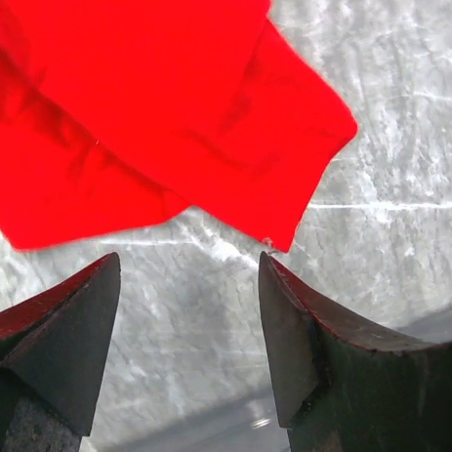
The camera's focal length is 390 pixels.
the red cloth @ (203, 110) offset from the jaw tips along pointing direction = 0.11 m.
